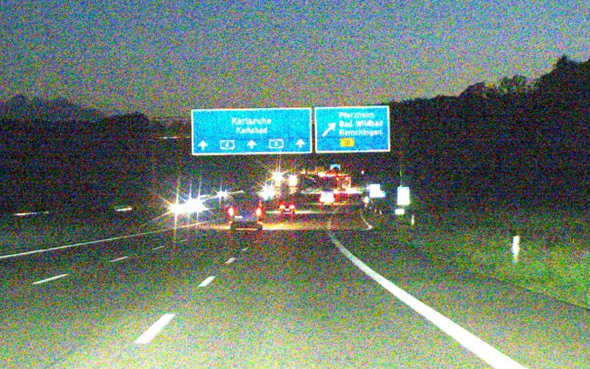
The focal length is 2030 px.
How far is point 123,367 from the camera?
63.6ft

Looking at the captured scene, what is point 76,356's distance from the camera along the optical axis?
69.0 feet

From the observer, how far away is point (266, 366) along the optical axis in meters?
19.7

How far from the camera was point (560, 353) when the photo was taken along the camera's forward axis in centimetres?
2238

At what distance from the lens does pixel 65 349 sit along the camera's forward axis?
22090 millimetres

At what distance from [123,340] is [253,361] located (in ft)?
10.7

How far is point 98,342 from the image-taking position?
76.1ft

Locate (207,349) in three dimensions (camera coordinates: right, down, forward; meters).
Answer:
(-0.97, 1.80, 22.24)

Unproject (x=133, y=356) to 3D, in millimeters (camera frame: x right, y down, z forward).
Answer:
(-1683, 1784, 21139)

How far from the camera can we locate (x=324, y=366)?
777 inches

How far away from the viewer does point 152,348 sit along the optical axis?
22.3m

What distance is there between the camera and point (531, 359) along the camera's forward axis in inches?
838

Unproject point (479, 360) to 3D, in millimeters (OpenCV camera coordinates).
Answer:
(1915, 1812, 20956)
